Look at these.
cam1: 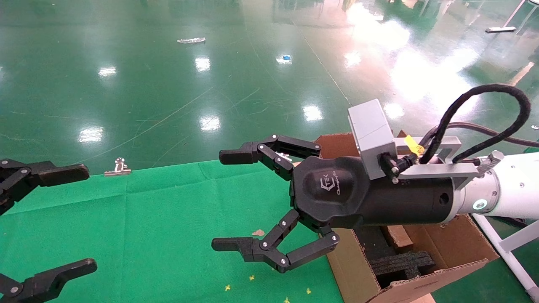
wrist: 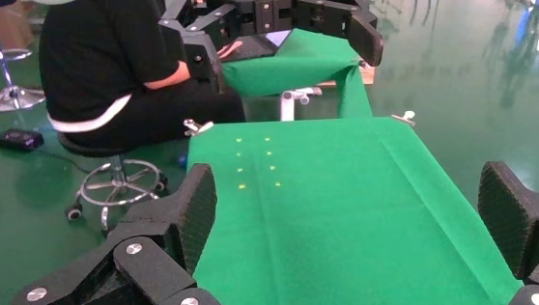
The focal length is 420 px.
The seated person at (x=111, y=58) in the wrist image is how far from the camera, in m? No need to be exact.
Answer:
1.3 m
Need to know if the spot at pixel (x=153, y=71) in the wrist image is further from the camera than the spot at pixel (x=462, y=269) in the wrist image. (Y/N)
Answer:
Y
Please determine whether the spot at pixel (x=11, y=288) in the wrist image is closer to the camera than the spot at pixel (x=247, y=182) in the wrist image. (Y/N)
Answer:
N
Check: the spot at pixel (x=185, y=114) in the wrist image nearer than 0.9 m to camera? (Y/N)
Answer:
N
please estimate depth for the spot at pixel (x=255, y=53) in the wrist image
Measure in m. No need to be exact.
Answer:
1.6 m
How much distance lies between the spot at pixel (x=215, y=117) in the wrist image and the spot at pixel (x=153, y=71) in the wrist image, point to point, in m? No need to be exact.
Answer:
0.3 m
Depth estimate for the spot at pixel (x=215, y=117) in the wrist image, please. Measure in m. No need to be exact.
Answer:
1.5 m
